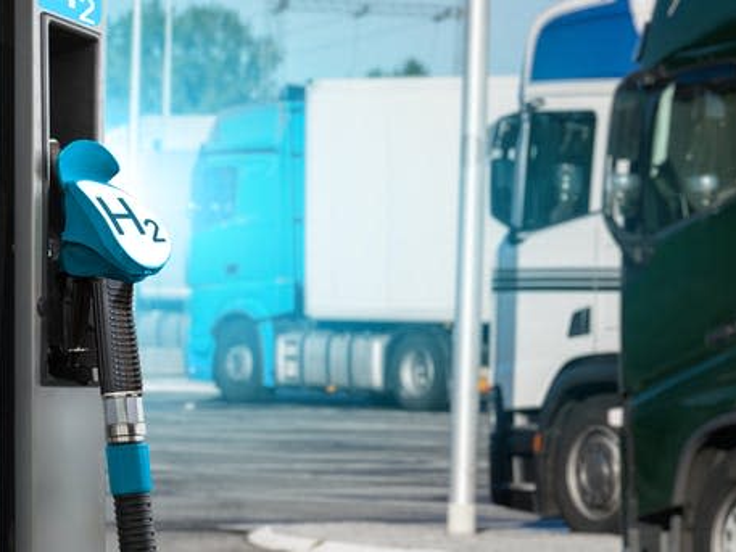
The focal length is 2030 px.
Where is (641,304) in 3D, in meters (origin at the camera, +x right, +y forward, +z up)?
(1.34, 9.91, -0.14)

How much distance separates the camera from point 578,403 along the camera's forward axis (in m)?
14.3

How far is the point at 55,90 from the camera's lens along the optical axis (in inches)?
114

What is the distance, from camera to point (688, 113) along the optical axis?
9.75 m

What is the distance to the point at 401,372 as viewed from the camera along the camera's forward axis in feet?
92.2

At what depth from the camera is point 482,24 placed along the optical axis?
12788 millimetres

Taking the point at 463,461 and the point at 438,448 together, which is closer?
the point at 463,461

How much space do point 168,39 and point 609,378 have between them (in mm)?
40401

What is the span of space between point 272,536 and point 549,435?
2460 millimetres

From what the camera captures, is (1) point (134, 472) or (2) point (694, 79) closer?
(1) point (134, 472)

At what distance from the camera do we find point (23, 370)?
8.54ft

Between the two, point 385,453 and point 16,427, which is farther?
point 385,453

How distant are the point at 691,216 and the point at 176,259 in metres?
27.7

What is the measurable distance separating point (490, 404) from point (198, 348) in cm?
1566

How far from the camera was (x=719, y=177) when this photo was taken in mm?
9229

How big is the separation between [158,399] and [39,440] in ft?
105

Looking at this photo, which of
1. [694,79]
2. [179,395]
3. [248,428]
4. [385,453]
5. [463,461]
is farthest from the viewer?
[179,395]

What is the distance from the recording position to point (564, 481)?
45.9ft

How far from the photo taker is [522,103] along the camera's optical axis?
1532 centimetres

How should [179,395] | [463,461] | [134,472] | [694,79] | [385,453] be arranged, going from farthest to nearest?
[179,395] > [385,453] > [463,461] > [694,79] > [134,472]

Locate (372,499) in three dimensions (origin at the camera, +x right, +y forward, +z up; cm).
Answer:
(4, 1644, -181)

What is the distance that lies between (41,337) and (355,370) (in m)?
25.7

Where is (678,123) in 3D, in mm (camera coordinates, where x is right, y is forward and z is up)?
(1513, 9878, 745)
